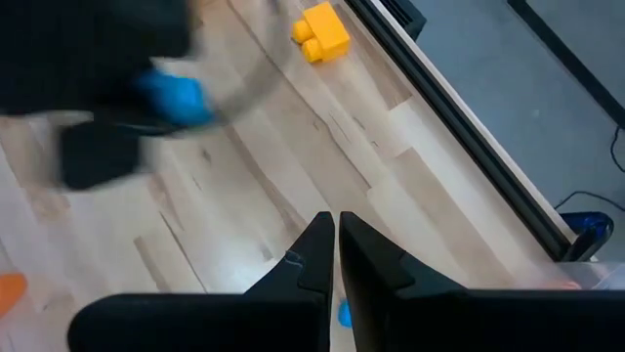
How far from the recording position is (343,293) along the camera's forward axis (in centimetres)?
36.8

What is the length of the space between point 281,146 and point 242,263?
0.150m

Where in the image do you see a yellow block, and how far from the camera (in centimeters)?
(322, 35), 40.3 centimeters

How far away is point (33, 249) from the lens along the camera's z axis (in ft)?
1.238

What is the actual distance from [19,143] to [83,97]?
386mm

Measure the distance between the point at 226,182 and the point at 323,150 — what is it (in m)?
0.128

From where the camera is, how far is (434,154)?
402 millimetres

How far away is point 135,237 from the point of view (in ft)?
1.250

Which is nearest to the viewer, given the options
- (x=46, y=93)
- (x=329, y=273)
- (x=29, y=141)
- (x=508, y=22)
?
(x=329, y=273)

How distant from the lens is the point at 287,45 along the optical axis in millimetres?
436

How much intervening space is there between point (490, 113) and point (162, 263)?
1353 mm

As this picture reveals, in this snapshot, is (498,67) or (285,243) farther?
(498,67)

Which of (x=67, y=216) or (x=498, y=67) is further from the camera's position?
(x=498, y=67)

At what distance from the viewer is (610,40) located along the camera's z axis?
137.8cm

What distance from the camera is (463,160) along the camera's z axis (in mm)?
400

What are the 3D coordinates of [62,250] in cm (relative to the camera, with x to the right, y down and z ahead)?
(-29.9, 9.3, 37.7)

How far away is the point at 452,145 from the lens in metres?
0.405

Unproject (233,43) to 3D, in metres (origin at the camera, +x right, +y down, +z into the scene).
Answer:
(-0.106, -0.179, 0.437)
